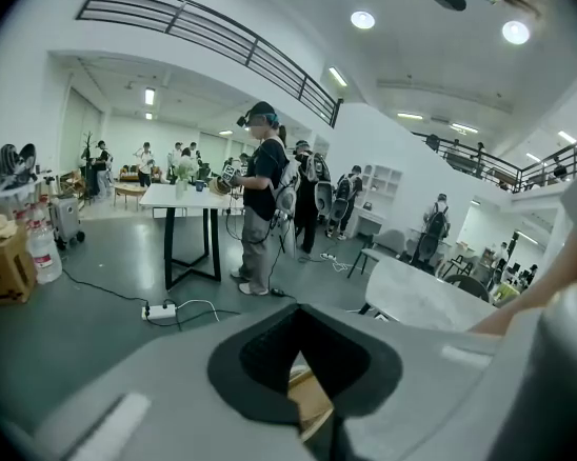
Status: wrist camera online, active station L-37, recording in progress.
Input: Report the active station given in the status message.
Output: L-37
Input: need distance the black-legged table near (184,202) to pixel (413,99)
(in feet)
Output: 26.6
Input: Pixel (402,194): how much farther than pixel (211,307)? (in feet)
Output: 6.4
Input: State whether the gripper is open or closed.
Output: The gripper looks open, with a gap between its dark fingers.
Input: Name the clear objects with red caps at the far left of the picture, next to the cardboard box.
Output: Plastic bottles
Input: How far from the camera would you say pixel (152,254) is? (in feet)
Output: 4.6
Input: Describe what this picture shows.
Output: A wide-angle view of a bright, white-walled indoor space with a railed upper level, where several people wearing backpacks stand among tables and chairs, with a gripper in the foreground.
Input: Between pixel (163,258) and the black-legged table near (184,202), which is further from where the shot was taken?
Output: pixel (163,258)
